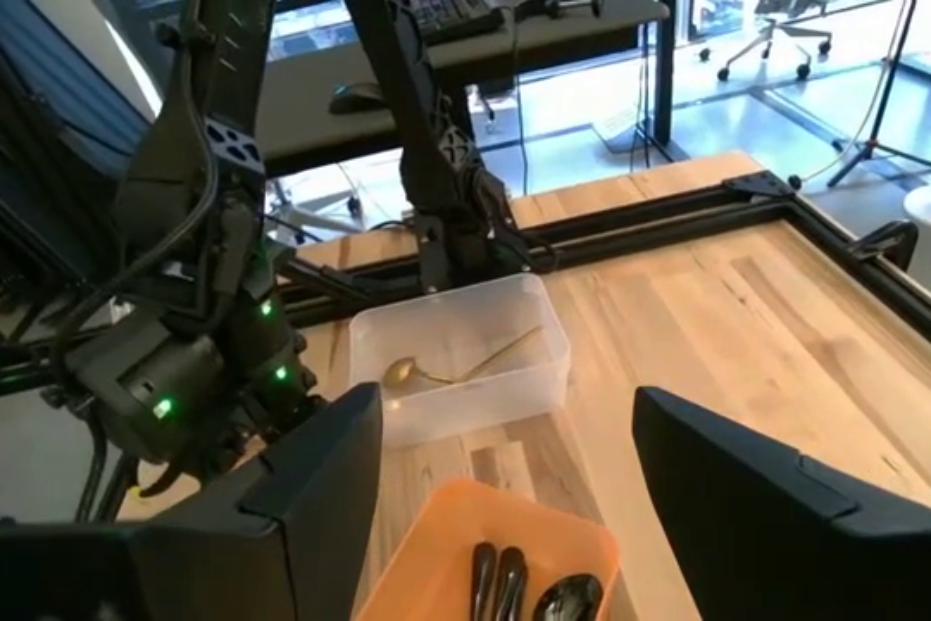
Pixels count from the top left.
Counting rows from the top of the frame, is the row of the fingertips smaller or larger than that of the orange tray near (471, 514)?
smaller
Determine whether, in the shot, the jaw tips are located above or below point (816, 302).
below
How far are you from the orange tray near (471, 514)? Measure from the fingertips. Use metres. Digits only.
0.313
